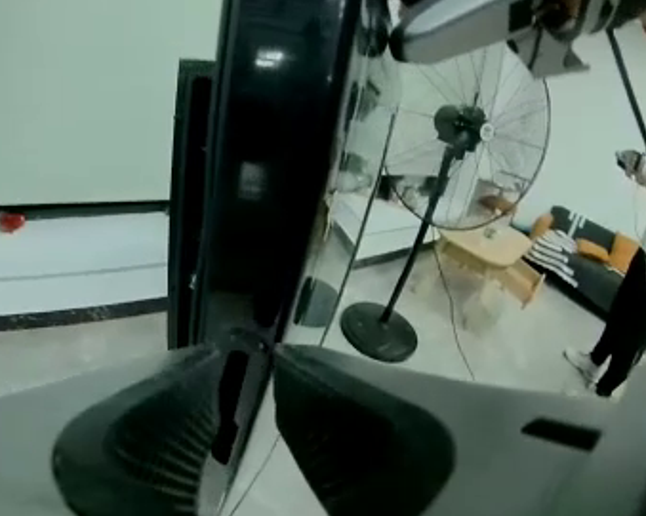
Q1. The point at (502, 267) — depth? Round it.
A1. About 1.68m.

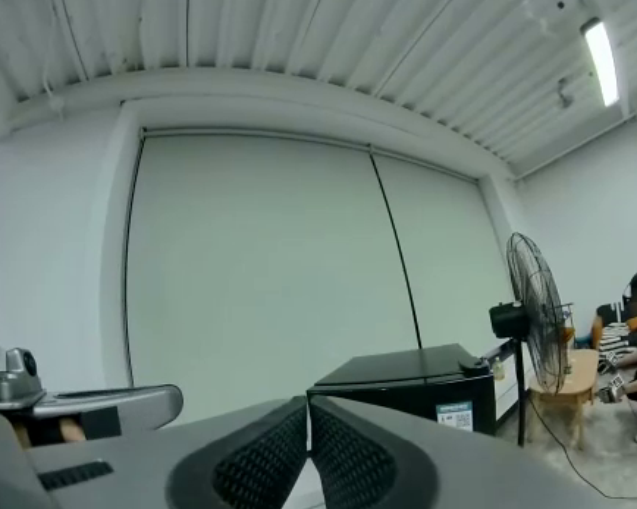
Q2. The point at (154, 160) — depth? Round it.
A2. About 1.23m.

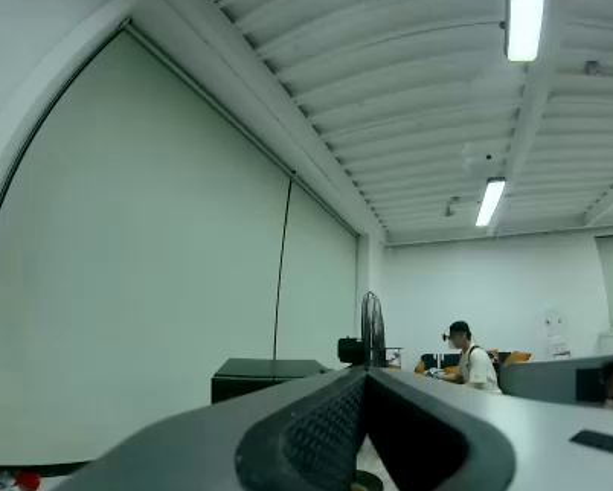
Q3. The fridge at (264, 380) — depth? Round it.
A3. About 0.65m.

